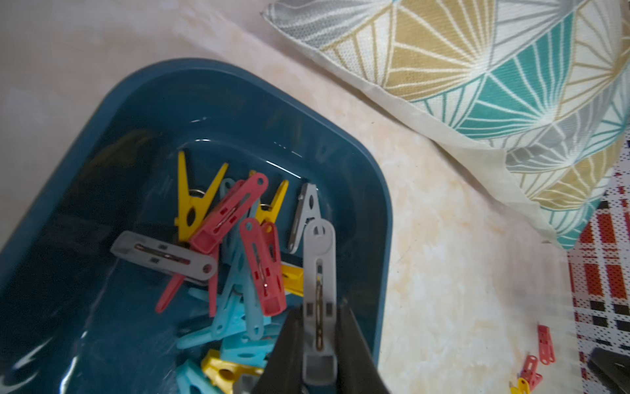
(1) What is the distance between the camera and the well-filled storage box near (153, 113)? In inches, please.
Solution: 4.4 in
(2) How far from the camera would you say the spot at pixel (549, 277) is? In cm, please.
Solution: 45.5 cm
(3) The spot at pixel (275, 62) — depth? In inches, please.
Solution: 8.1 in
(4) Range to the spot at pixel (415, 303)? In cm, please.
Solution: 24.9 cm
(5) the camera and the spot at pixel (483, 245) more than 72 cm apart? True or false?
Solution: False
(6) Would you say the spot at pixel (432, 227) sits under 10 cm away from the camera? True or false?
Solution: False
